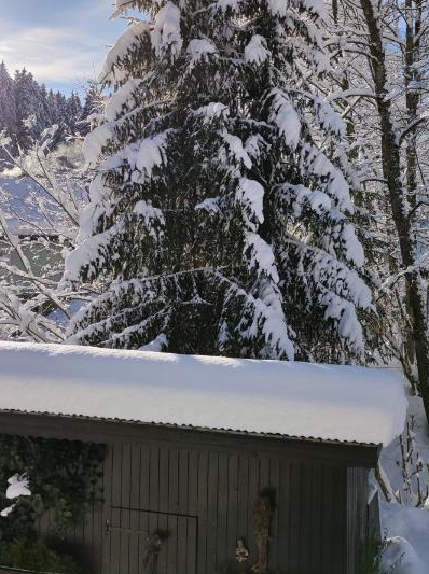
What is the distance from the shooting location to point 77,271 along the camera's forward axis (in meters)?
9.00

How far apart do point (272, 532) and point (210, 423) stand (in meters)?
1.24

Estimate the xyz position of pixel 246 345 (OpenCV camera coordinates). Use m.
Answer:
(0.41, 0.74, 8.68)

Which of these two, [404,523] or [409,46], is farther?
[409,46]

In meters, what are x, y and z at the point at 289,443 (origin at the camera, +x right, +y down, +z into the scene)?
(0.62, 1.28, 5.64)

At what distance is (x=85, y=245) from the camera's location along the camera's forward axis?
29.5 feet

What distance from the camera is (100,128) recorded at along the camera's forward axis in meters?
9.20

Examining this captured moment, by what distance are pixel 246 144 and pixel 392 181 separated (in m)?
3.80

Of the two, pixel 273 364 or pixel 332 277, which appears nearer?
pixel 273 364

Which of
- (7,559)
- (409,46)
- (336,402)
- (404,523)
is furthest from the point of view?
(409,46)

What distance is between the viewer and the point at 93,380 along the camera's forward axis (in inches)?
237

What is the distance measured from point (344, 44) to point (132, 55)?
4701 millimetres

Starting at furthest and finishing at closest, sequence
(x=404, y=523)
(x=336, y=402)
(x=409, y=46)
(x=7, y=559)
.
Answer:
(x=409, y=46), (x=404, y=523), (x=7, y=559), (x=336, y=402)

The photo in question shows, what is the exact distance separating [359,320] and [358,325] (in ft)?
2.33

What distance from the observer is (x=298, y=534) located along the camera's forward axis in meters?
6.03

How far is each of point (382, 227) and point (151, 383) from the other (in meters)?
8.30

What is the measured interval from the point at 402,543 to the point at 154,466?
11.1 ft

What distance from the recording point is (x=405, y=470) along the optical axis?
37.0 feet

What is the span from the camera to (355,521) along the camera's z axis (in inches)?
250

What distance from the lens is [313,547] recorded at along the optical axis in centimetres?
600

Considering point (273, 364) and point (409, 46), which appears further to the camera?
point (409, 46)

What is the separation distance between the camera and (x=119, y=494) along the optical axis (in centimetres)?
658

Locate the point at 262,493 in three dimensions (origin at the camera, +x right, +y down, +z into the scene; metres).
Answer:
(0.43, 1.83, 6.09)
